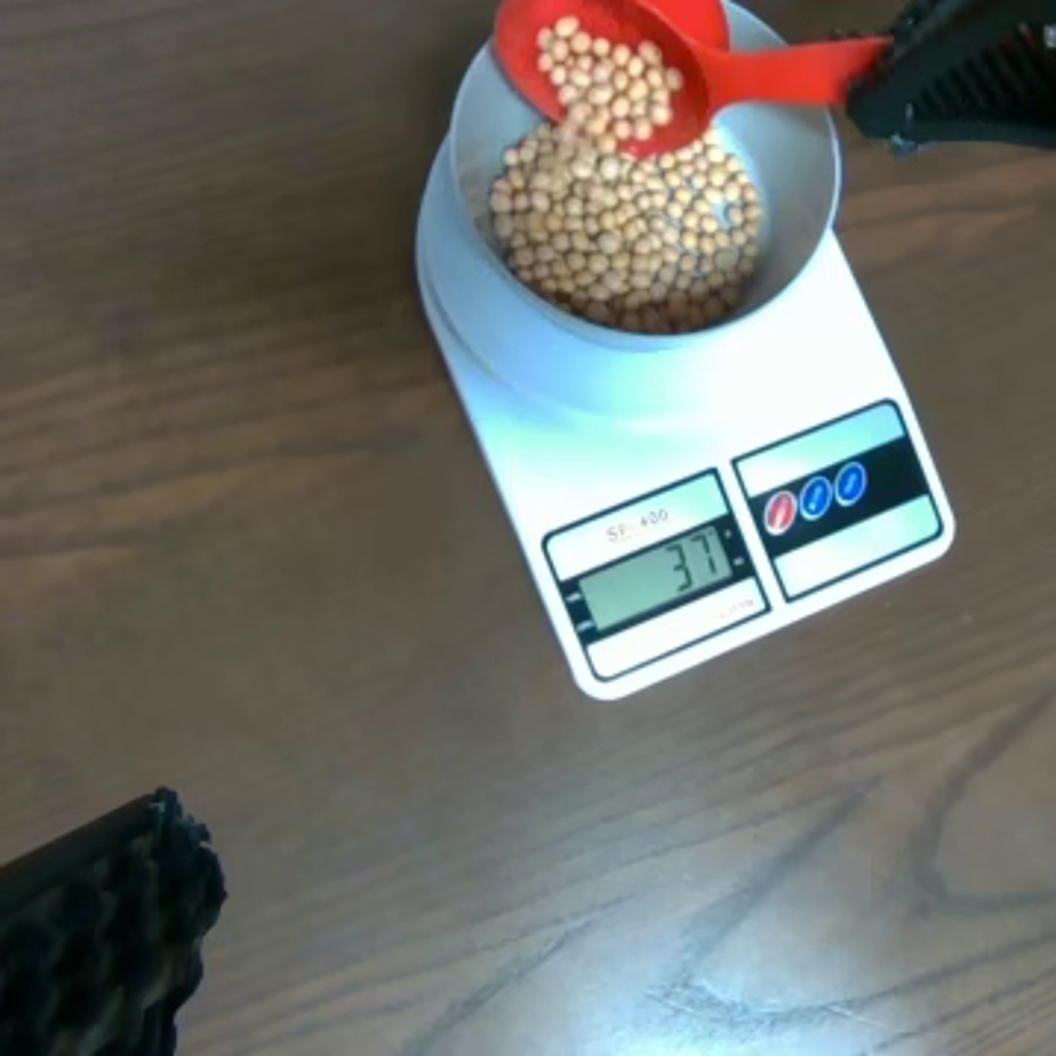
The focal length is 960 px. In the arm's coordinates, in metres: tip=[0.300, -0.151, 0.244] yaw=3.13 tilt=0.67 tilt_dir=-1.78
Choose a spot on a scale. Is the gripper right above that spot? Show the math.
Scale: at (713, 472)
Spot straight below the gripper: (557, 756)
Offset right in the image ≈ 0.052 m
Offset up in the image ≈ 0.101 m
Image right, in the arm's axes = (cos(yaw), sin(yaw)) = (cos(3.13), sin(3.13)) = (-1.000, 0.012)
Image up, in the arm's axes = (-sin(yaw), cos(yaw)) = (-0.012, -1.000)
Move = offset right * image right + offset up * image up = 0.052 * (-1.000, 0.012) + 0.101 * (-0.012, -1.000) = (-0.053, -0.100) m
Target = tip + move = (0.300, -0.151) + (-0.053, -0.100) = (0.247, -0.251) m
Distance to move = sqrt((-0.053)^2 + (-0.100)^2) = 0.113 m
Lined up (within 0.02 m)? 0.113 >= 0.02, so no
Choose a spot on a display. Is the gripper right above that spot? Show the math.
Display: at (680, 566)
Spot straight below the gripper: (557, 756)
Offset right in the image ≈ 0.041 m
Offset up in the image ≈ 0.067 m
Image right, in the arm's axes = (cos(yaw), sin(yaw)) = (cos(3.13), sin(3.13)) = (-1.000, 0.012)
Image up, in the arm's axes = (-sin(yaw), cos(yaw)) = (-0.012, -1.000)
Move = offset right * image right + offset up * image up = 0.041 * (-1.000, 0.012) + 0.067 * (-0.012, -1.000) = (-0.042, -0.067) m
Target = tip + move = (0.300, -0.151) + (-0.042, -0.067) = (0.258, -0.218) m
Distance to move = sqrt((-0.042)^2 + (-0.067)^2) = 0.079 m
Lined up (within 0.02 m)? 0.079 >= 0.02, so no
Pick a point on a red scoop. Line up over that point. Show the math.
Red scoop: at (807, 72)
Spot straight below the gripper: (557, 756)
Offset right in the image ≈ 0.053 m
Offset up in the image ≈ 0.176 m
Image right, in the arm's axes = (cos(yaw), sin(yaw)) = (cos(3.13), sin(3.13)) = (-1.000, 0.012)
Image up, in the arm's axes = (-sin(yaw), cos(yaw)) = (-0.012, -1.000)
Move = offset right * image right + offset up * image up = 0.053 * (-1.000, 0.012) + 0.176 * (-0.012, -1.000) = (-0.055, -0.175) m
Target = tip + move = (0.300, -0.151) + (-0.055, -0.175) = (0.245, -0.326) m
Distance to move = sqrt((-0.055)^2 + (-0.175)^2) = 0.183 m
Lined up already (within 0.02 m)? 0.183 >= 0.02, so no
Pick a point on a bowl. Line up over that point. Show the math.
Bowl: at (780, 139)
Spot straight below the gripper: (557, 756)
Offset right in the image ≈ 0.066 m
Offset up in the image ≈ 0.205 m
Image right, in the arm's axes = (cos(yaw), sin(yaw)) = (cos(3.13), sin(3.13)) = (-1.000, 0.012)
Image up, in the arm's axes = (-sin(yaw), cos(yaw)) = (-0.012, -1.000)
Move = offset right * image right + offset up * image up = 0.066 * (-1.000, 0.012) + 0.205 * (-0.012, -1.000) = (-0.068, -0.204) m
Target = tip + move = (0.300, -0.151) + (-0.068, -0.204) = (0.232, -0.355) m
Distance to move = sqrt((-0.068)^2 + (-0.204)^2) = 0.215 m
Lined up already (within 0.02 m)? 0.215 >= 0.02, so no
